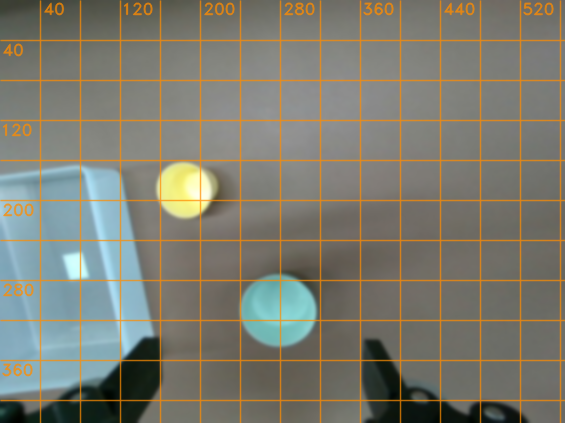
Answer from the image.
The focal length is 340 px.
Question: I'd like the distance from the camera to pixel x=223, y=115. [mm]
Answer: 527

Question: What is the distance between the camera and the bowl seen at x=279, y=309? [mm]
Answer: 581

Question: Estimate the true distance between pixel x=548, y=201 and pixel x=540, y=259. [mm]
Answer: 95

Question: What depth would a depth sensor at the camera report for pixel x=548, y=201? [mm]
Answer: 530

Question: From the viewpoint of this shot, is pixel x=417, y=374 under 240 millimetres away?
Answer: No

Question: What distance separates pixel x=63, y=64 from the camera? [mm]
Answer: 523

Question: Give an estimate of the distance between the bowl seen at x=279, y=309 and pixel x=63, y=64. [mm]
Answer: 517

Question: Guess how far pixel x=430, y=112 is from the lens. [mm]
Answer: 514

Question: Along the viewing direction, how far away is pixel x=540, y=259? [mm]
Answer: 547

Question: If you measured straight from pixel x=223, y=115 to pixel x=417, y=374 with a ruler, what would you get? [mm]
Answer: 543

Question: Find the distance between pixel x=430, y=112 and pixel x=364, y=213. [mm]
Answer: 182

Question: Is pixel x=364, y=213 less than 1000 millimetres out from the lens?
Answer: Yes

